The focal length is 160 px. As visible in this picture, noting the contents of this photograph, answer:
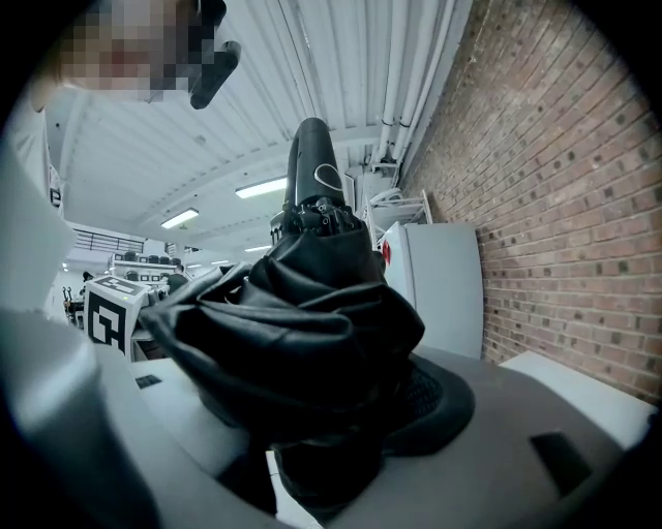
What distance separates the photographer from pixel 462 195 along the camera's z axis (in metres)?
0.917

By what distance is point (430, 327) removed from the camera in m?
0.784

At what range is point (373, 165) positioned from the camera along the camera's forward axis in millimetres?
1742

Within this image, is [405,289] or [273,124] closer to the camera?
[405,289]

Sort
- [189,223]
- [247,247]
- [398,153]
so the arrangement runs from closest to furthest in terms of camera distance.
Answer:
[398,153]
[189,223]
[247,247]

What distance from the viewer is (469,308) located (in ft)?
2.519

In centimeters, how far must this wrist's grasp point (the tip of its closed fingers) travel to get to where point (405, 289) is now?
83.1

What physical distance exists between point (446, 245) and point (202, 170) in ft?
9.837

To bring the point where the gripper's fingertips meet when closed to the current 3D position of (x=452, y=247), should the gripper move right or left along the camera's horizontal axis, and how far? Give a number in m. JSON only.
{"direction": "right", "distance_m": 0.727}

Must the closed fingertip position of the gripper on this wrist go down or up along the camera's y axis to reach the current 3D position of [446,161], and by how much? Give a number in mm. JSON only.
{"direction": "up", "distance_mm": 899}

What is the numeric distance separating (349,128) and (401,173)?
3.221ft

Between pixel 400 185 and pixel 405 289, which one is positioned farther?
pixel 400 185

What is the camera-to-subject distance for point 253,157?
1650mm

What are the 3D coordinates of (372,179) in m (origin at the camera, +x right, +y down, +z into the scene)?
(0.576, -1.217, 2.078)

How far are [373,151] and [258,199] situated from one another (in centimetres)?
226.5

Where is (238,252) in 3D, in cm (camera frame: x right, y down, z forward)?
(-272.3, -29.1, 407.9)

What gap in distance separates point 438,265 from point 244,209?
3511 mm

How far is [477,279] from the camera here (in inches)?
30.55

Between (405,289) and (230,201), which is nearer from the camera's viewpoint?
(405,289)

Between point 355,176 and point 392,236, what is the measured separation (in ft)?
5.166

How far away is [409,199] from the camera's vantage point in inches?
55.30

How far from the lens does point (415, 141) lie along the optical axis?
4.508ft

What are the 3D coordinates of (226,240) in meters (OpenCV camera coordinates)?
(-2.874, -0.605, 3.687)

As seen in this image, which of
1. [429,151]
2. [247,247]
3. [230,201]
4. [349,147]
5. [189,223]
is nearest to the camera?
[429,151]

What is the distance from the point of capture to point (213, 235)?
3.532 meters

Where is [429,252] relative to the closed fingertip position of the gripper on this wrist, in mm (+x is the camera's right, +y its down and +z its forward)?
(565, -112, 713)

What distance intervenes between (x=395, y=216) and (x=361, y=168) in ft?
3.258
